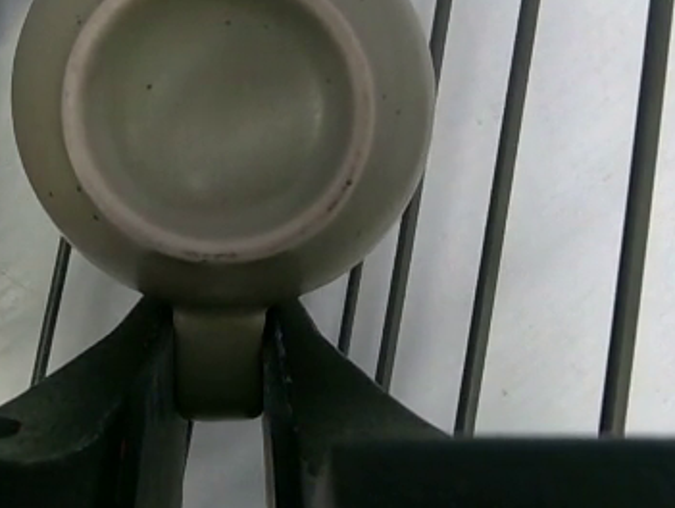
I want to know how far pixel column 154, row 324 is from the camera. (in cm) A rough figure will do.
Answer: 11 centimeters
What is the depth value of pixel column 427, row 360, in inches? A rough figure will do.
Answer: 8 inches
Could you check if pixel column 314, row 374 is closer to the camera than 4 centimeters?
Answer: no
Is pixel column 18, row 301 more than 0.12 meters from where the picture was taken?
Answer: yes
